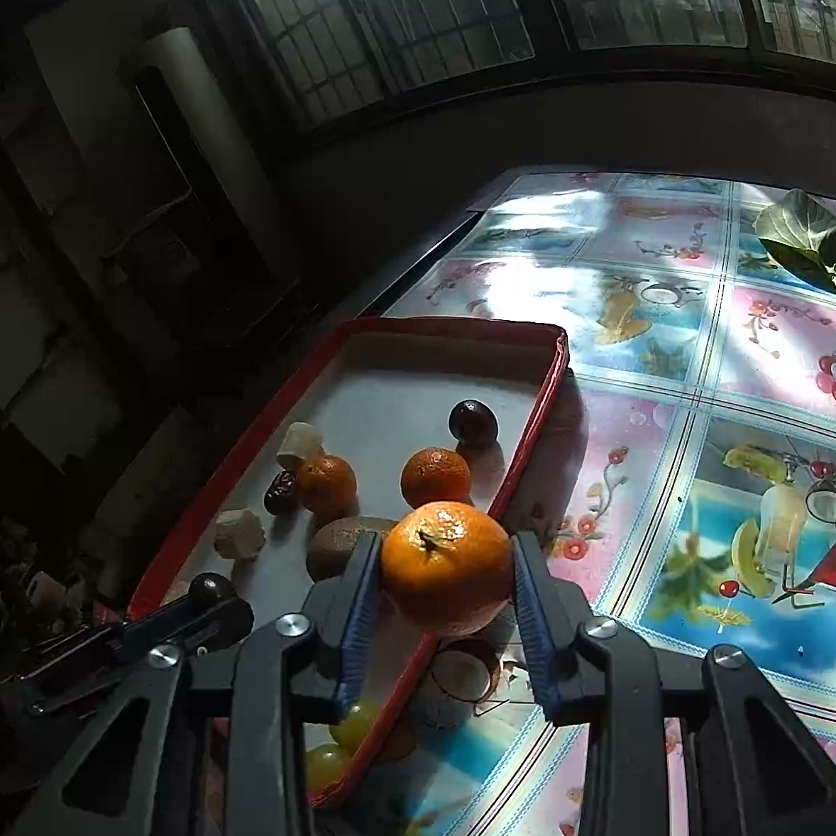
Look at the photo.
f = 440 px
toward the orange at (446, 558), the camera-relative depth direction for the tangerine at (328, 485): closer
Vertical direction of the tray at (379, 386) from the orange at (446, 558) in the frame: up
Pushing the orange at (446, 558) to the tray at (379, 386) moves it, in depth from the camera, farther
